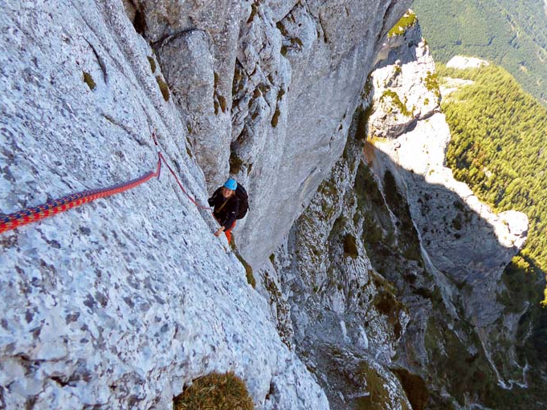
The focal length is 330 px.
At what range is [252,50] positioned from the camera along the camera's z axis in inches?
874

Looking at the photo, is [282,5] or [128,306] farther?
[282,5]

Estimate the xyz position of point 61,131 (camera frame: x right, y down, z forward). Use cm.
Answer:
(-561, -194, 887)

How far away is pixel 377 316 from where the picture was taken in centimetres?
5679

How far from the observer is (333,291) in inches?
2050

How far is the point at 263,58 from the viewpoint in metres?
23.6

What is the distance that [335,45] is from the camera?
3282cm

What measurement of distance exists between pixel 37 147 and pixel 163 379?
592 centimetres

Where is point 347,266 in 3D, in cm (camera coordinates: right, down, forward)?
(1262, 1055, 5674)

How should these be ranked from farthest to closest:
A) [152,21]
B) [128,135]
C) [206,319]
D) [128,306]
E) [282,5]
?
[282,5] > [152,21] > [128,135] > [206,319] > [128,306]

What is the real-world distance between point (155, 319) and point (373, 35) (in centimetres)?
3916

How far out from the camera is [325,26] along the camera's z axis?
3083 cm

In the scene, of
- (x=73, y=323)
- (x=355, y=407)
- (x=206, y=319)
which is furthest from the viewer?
(x=355, y=407)

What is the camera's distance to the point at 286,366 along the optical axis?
1211cm

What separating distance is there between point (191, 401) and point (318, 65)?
31.3 metres

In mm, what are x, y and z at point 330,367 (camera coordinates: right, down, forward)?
(6199, 17694, 36106)

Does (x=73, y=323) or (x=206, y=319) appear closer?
(x=73, y=323)

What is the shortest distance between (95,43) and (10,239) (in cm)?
956

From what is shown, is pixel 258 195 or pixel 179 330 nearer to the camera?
pixel 179 330

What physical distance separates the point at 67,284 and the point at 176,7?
1602 cm

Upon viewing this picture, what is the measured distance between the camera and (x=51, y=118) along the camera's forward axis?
8.80 m

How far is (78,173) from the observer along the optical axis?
8.50 m

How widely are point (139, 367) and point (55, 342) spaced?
1700 millimetres
